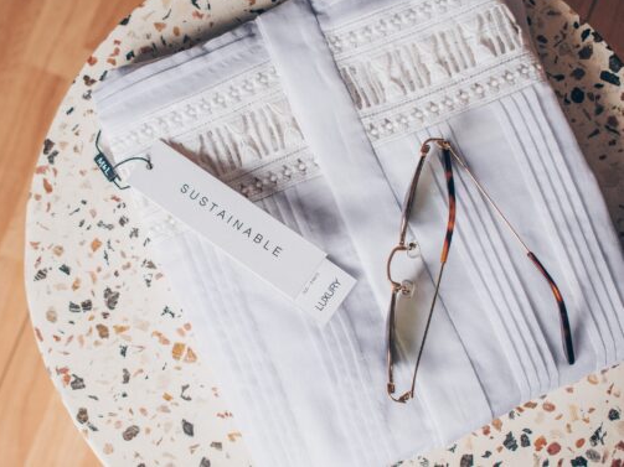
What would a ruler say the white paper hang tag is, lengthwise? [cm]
12.6cm

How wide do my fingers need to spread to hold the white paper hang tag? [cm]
2.8cm

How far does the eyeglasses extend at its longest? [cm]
13.4cm

